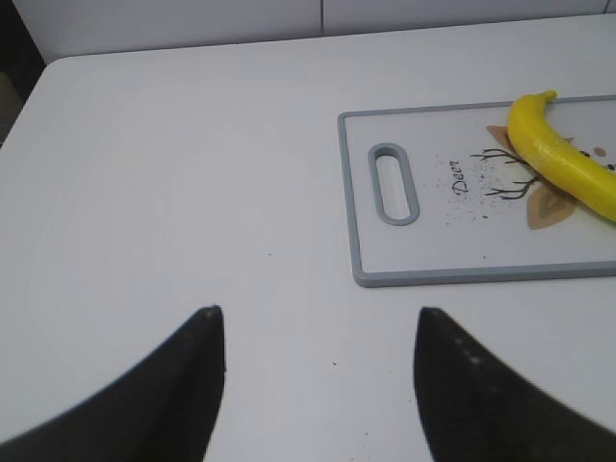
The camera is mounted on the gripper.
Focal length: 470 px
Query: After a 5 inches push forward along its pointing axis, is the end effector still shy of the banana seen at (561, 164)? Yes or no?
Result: Yes.
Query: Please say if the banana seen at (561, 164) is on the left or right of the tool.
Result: The answer is right.
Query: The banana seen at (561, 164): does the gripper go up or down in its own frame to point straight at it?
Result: Shift down.
